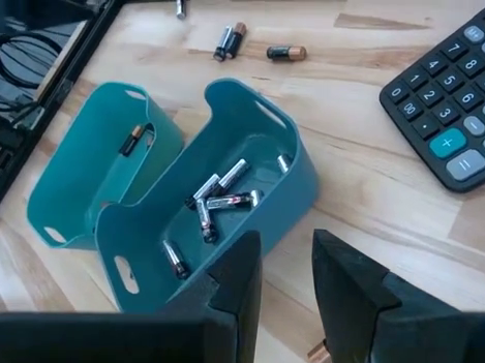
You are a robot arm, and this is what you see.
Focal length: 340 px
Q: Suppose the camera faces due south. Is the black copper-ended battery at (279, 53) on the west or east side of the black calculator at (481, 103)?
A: East.
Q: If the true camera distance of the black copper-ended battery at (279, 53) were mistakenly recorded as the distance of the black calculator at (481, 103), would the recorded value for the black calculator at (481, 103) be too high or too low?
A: Too high.
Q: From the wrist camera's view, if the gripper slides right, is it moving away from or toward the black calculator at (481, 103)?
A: Toward.
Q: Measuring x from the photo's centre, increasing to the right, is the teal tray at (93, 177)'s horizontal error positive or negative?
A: Negative.
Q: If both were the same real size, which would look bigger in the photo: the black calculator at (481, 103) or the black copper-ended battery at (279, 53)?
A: The black calculator.
